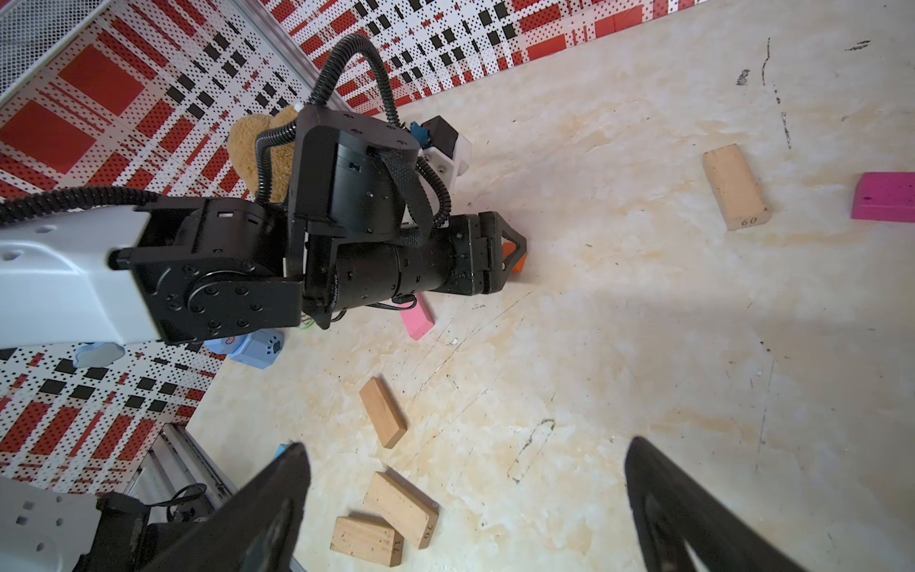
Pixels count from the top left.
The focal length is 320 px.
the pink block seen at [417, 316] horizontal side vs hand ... left
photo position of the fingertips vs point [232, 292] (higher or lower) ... lower
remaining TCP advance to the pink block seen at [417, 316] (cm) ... 26.2
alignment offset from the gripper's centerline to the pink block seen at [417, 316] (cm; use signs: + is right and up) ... (-5.3, -11.9)
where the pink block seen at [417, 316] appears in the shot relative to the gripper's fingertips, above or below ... above
